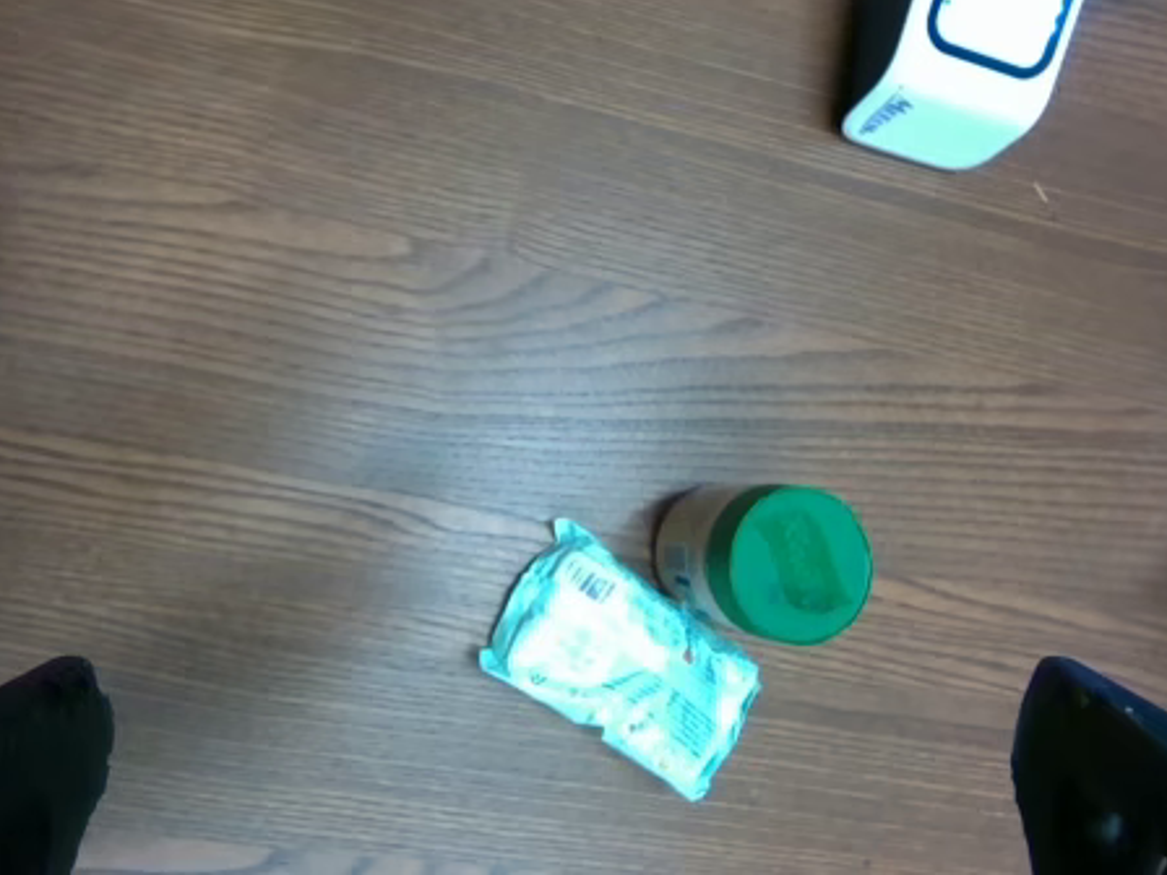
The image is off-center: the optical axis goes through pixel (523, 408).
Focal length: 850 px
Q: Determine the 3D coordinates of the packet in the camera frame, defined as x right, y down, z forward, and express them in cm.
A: (3.6, 11.0, 38.4)
